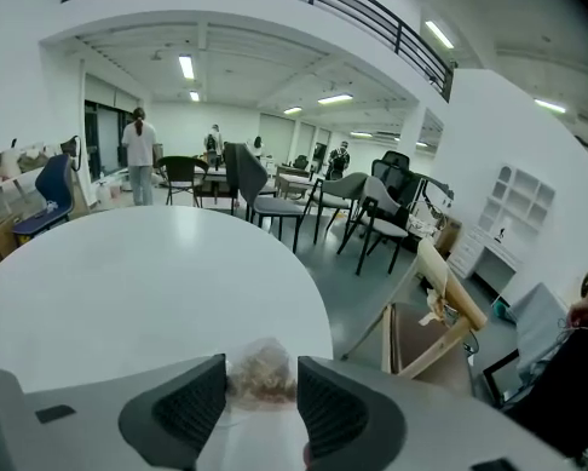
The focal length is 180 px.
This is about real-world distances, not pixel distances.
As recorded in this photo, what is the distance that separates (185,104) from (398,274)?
7581mm

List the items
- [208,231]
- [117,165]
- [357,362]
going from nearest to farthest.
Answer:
[208,231]
[357,362]
[117,165]

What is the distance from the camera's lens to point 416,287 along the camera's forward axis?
1.834 meters

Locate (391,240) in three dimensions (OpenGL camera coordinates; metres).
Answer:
(1.602, -0.044, -2.951)

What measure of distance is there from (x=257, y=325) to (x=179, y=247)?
0.178 m

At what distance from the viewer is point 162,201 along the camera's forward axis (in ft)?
10.301

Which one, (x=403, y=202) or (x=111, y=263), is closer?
(x=111, y=263)

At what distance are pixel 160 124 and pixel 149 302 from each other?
778.5cm

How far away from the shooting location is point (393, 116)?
466.1cm

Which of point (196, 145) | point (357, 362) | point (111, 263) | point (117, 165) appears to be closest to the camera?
point (111, 263)

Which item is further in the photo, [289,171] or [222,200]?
[289,171]

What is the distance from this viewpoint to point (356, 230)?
9.569 feet

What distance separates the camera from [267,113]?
5.836 meters

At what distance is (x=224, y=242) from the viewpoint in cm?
28.8

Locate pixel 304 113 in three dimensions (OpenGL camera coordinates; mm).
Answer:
(465, 4141, -5882)

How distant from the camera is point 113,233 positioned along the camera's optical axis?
23.4 cm

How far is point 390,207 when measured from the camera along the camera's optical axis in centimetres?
187.4

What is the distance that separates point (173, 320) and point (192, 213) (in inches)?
10.27

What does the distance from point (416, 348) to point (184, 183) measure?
7.240 feet

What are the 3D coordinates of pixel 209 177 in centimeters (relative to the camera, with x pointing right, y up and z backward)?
(-105.5, 78.5, -220.0)

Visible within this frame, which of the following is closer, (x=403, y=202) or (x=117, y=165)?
(x=403, y=202)

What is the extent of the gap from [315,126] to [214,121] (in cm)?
351.1

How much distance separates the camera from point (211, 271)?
224 mm
